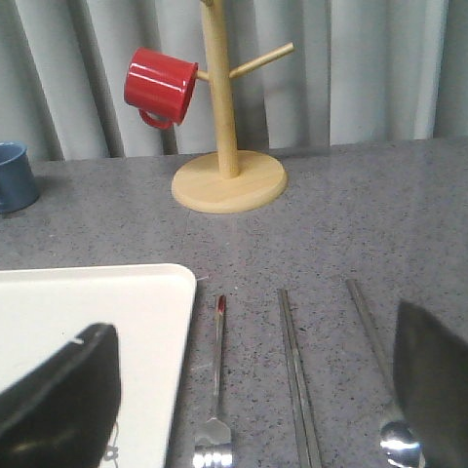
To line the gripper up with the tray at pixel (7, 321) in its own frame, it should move 220 mm left and 161 mm down.
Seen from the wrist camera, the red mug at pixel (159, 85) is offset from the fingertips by 104 mm left.
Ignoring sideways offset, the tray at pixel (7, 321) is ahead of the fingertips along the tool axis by 271 mm.
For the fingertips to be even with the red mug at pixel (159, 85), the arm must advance 437 mm.
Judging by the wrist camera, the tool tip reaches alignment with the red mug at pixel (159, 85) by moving up.
